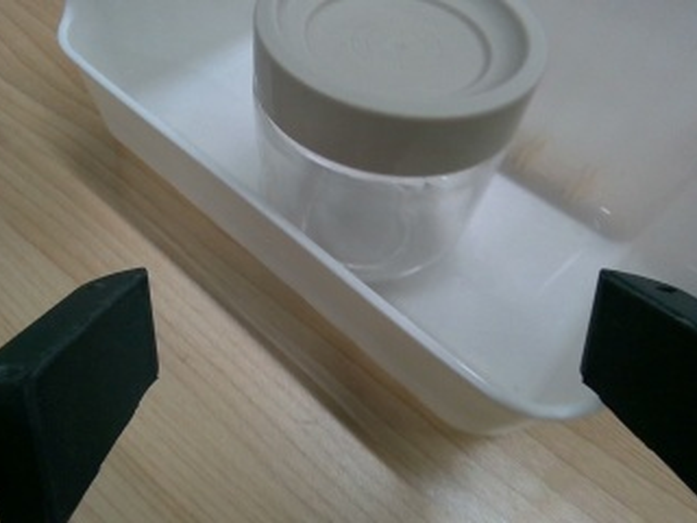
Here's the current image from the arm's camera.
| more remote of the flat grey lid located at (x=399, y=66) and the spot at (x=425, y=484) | spot at (x=425, y=484) |
